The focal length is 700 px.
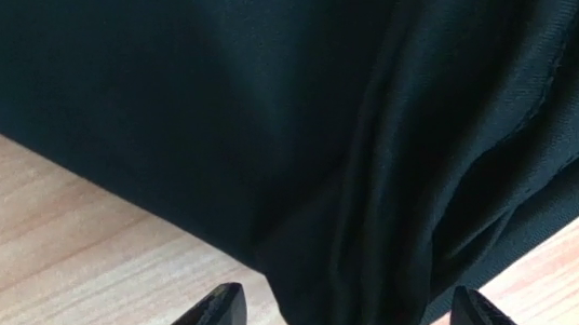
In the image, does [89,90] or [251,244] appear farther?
[251,244]

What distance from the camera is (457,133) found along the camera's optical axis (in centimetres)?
15.4

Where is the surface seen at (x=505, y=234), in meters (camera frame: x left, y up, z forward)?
(-0.054, -0.018, 0.169)

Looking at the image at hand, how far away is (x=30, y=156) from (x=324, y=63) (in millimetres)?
63

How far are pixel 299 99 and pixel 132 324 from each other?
0.223ft

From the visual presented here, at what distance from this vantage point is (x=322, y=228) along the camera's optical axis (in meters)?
0.162

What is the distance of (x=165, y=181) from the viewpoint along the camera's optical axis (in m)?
0.154

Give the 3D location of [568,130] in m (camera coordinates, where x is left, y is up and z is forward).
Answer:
(-0.063, 0.007, 0.154)

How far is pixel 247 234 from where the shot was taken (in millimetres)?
163

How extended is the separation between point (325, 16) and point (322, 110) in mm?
20

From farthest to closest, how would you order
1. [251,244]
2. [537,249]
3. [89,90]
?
[537,249] > [251,244] > [89,90]

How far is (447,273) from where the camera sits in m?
0.163

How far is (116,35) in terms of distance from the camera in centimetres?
14.0

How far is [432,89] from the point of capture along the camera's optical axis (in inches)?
6.03

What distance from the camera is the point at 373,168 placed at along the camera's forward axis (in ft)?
0.512

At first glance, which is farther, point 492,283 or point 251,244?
point 492,283

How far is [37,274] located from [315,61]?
77 mm

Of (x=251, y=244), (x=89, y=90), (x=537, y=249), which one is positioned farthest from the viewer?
(x=537, y=249)

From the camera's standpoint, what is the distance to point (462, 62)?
0.152 meters

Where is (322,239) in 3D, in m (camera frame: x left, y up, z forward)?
(-0.008, -0.018, 0.162)

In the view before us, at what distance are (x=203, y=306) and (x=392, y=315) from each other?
50 mm

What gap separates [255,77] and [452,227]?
5.6 cm
